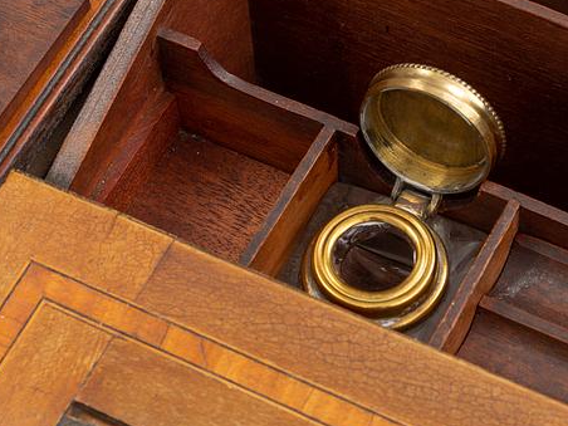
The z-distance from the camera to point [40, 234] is fifty-nine centimetres.
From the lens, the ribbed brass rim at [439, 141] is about sixty-four centimetres away.
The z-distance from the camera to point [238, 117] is sixty-seven centimetres.
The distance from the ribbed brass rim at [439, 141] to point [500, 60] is four centimetres.
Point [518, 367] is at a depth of sixty-three centimetres.
